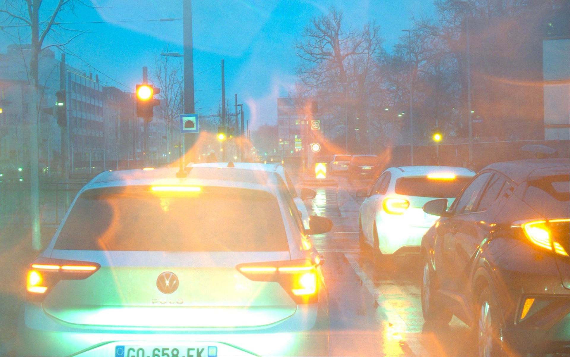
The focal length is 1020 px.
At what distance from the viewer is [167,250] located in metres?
5.19

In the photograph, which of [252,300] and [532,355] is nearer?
[252,300]

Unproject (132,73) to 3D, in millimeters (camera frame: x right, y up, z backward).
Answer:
(-4649, 3124, -31482)

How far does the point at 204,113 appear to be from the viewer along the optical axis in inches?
1252

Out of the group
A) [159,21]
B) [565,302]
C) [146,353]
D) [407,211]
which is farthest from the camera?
[159,21]

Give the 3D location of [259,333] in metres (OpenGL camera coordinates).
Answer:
(-0.12, -0.79, -5.16)

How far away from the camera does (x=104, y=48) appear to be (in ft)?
103

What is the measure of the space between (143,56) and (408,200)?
19097mm

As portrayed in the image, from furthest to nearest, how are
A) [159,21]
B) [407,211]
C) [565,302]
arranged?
[159,21], [407,211], [565,302]

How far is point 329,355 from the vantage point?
16.9 ft

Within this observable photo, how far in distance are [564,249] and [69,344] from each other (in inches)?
117

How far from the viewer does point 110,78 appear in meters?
31.4

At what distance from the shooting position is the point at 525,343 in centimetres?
619

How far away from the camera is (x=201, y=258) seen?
5212 millimetres

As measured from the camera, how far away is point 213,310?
203 inches

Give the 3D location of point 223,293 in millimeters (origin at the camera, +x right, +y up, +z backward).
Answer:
(-303, -596, -5166)

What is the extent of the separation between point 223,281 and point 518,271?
207cm

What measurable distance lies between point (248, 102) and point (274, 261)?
26785mm

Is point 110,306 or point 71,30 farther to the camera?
point 71,30

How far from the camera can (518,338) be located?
20.3 ft

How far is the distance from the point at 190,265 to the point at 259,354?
0.57 metres

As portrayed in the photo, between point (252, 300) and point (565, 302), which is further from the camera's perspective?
point (565, 302)

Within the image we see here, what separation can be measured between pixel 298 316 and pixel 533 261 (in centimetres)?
180
